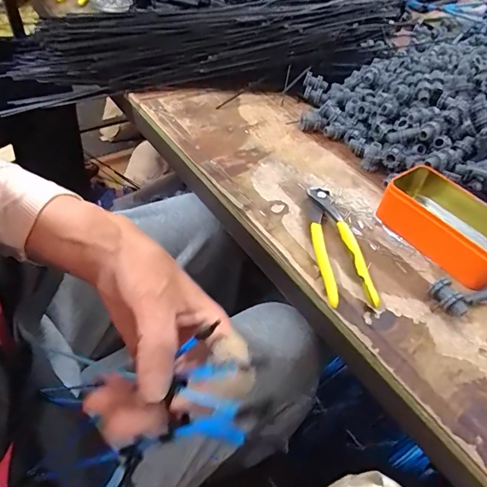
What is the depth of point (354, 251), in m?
0.43
